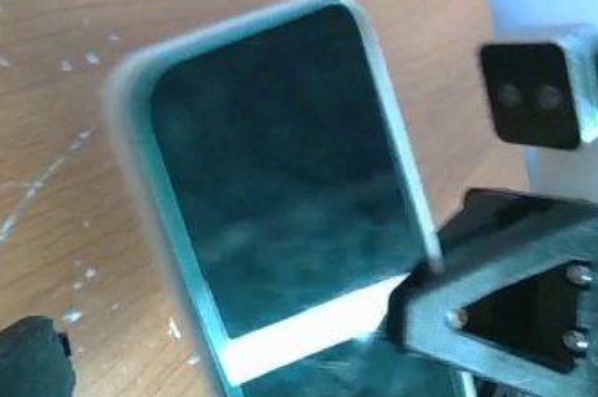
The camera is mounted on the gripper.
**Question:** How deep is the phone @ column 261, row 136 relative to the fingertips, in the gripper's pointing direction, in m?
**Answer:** 0.078 m

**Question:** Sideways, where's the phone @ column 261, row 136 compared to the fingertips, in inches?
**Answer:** 0.8 in left

